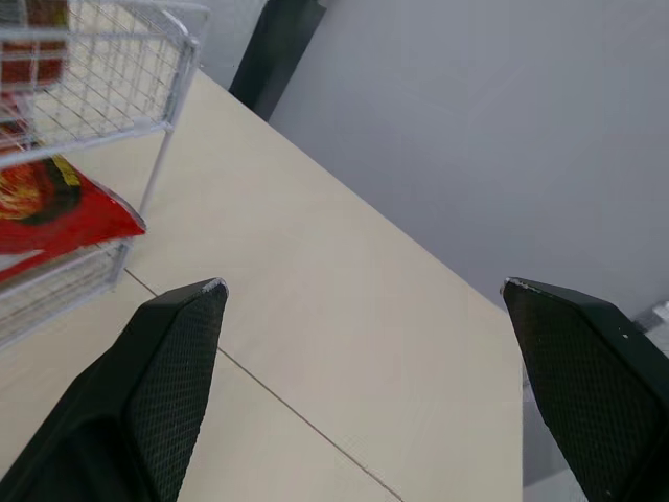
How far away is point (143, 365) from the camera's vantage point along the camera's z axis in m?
0.062

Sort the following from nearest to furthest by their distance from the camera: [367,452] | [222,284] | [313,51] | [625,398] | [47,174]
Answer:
1. [625,398]
2. [222,284]
3. [47,174]
4. [367,452]
5. [313,51]

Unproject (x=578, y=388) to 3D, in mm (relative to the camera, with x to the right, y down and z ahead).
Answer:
(44, 24, 73)

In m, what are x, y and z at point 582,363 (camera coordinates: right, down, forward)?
(0.044, 0.019, 0.072)

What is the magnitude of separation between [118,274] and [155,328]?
0.280 metres

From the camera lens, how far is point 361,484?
1.060ft

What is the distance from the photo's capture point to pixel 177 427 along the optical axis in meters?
0.071

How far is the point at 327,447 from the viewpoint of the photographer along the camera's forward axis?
33.0 centimetres

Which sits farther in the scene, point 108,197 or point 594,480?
point 108,197

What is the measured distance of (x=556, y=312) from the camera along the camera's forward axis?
0.080 meters

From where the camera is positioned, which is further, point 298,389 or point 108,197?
point 298,389

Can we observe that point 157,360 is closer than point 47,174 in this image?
Yes

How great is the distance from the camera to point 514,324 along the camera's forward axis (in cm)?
9.9

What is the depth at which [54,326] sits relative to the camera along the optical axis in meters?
0.277

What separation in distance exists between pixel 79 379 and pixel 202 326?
1.00 inches

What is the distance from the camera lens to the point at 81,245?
0.915 feet

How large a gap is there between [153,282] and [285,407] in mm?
151

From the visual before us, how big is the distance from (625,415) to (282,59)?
0.798m

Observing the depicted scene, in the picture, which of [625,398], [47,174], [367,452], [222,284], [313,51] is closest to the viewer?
[625,398]

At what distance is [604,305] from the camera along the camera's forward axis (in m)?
0.074

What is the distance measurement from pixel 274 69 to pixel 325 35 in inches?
4.55

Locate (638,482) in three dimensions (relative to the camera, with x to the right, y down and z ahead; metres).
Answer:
(0.046, 0.034, 0.061)
